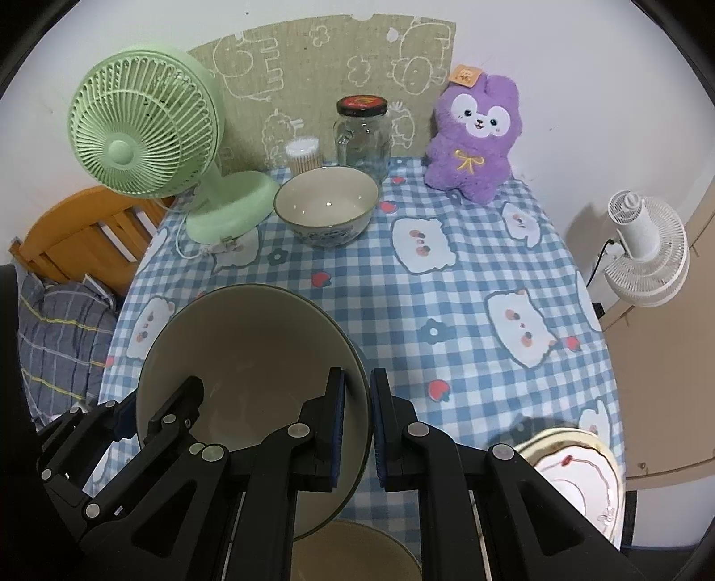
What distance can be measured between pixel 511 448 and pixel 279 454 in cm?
6.7

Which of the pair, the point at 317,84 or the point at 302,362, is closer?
the point at 302,362

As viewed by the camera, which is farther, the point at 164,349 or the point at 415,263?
the point at 415,263

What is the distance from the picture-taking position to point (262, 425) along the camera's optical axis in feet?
0.510

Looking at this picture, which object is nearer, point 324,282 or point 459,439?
point 459,439

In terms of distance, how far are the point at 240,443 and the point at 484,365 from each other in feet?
0.782

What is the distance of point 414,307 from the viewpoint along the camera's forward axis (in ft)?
0.991

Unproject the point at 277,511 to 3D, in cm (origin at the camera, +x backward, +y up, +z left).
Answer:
(-4.6, -4.5, 1.7)

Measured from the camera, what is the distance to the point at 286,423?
0.510ft

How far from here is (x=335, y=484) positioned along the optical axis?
64 mm

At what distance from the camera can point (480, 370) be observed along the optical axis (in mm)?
259

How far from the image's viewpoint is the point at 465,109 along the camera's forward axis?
0.975 ft

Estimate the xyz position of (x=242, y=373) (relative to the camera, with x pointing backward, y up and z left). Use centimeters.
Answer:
(-16.0, -4.2, 7.1)

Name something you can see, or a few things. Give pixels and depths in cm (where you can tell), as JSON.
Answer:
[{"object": "smaller bowl", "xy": [326, 206], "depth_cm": 34.7}, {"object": "green desk fan", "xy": [143, 130]}, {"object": "large cream bowl", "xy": [250, 353], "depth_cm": 15.7}, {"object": "white floor fan", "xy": [644, 250]}]

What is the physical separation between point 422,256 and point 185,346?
28.4 centimetres

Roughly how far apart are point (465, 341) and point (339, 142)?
30.6 centimetres

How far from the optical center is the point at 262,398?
0.160 meters

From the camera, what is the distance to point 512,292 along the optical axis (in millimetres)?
305
